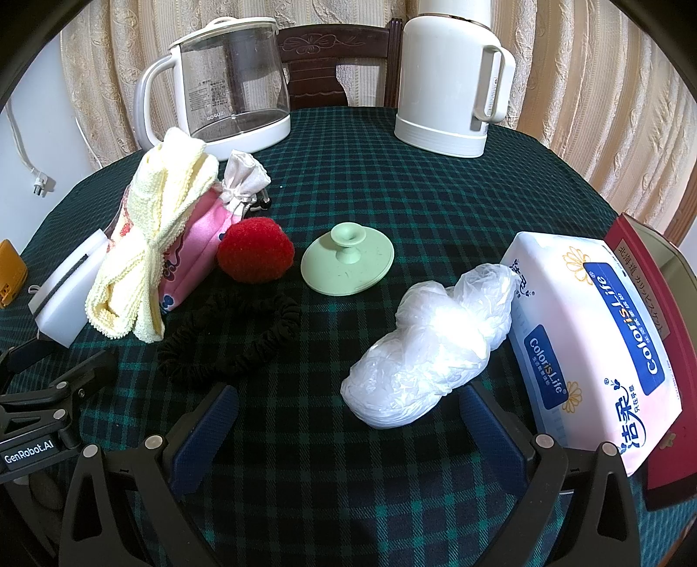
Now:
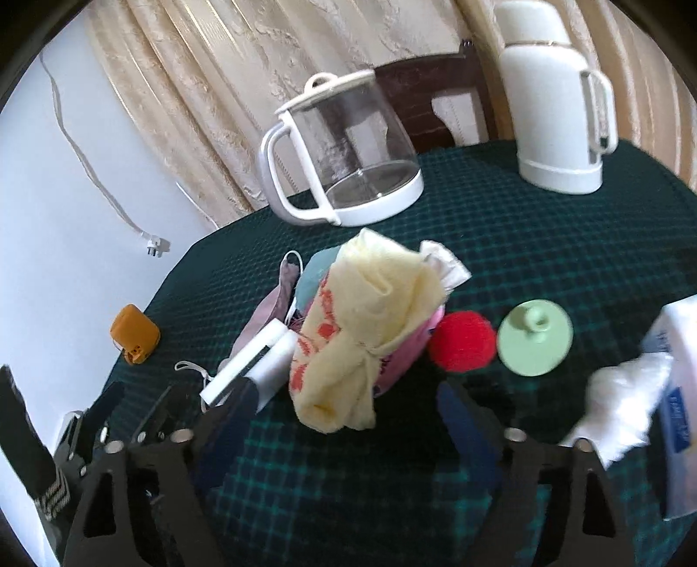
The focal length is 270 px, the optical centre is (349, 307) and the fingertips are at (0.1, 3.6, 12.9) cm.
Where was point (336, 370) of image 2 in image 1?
[120, 265]
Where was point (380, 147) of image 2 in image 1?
[263, 94]
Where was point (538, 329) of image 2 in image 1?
[345, 244]
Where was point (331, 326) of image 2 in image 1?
[128, 224]
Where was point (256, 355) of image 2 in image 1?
[76, 263]
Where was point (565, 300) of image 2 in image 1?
[397, 232]
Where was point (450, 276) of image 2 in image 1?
[248, 180]
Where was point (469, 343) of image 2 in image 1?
[253, 246]
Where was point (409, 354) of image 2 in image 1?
[198, 259]
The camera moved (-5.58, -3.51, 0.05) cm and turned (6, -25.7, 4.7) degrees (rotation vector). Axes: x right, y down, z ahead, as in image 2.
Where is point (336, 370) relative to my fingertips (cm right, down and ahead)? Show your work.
In image 1: (120, 265)
Lens distortion: too large to triangulate
Estimated depth ≈ 13.9 cm
Right of the camera = (x - centre x) · depth / focal length = (336 - 349) · 13.9 / 270 = -0.7 cm
Down from the camera = (y - centre y) · depth / focal length = (370 - 307) · 13.9 / 270 = 3.2 cm
Offset = (right, down, depth) - fingertips = (-0.7, 3.2, 13.9) - (0.1, 3.6, 12.9) = (-0.8, -0.4, 1.0) cm
Between the fingers? maybe
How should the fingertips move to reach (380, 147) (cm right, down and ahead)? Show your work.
In image 1: (263, 94)
Lens distortion: too large to triangulate
Estimated depth ≈ 27.2 cm
Right of the camera ≈ 3.6 cm
Down from the camera ≈ -18.6 cm
Offset = (right, down, depth) - fingertips = (3.6, -18.6, 27.2) - (0.1, 3.6, 12.9) = (3.5, -22.2, 14.3) cm
Between the fingers? no
